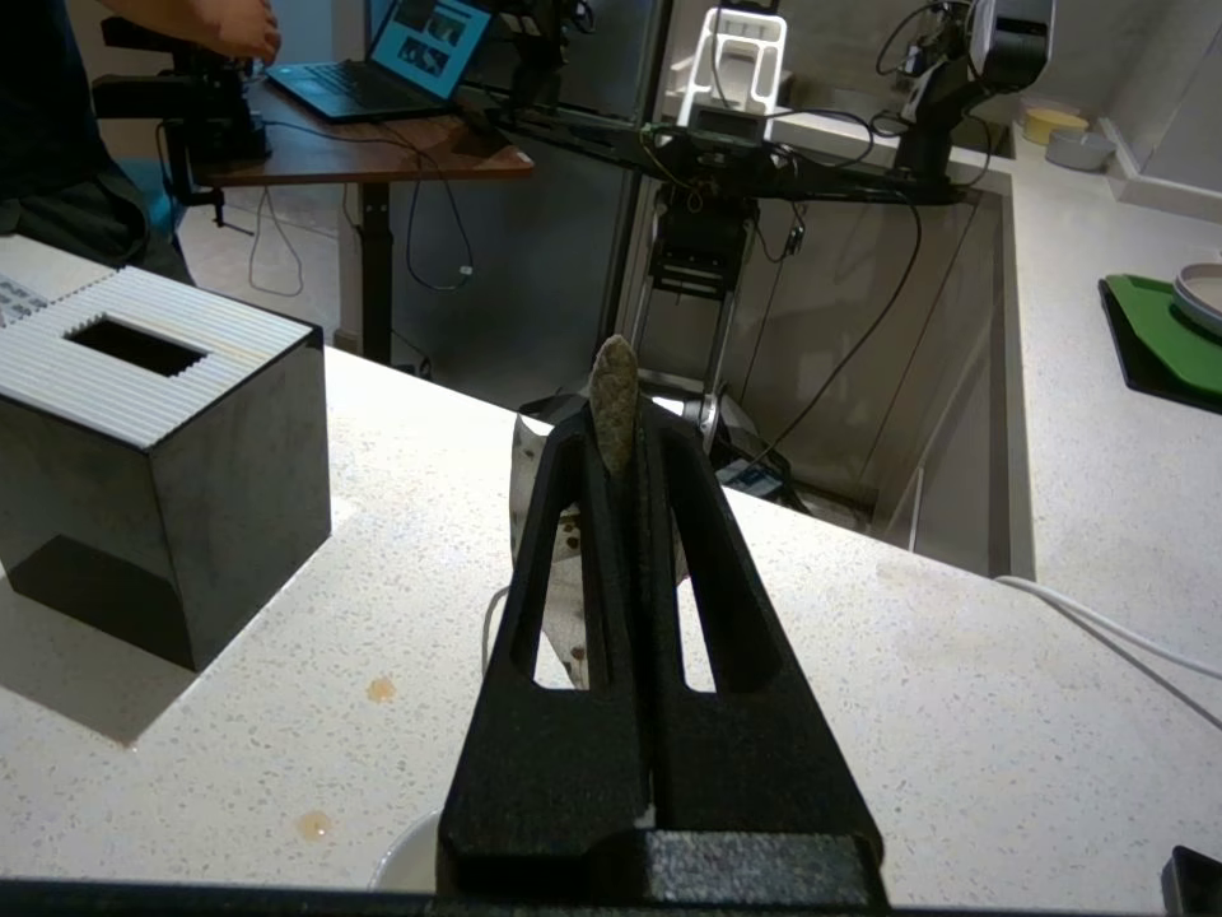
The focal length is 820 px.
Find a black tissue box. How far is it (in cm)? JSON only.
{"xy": [127, 405], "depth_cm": 37.7}
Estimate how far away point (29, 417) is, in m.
0.374
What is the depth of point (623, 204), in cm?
157.4
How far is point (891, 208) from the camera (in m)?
1.394
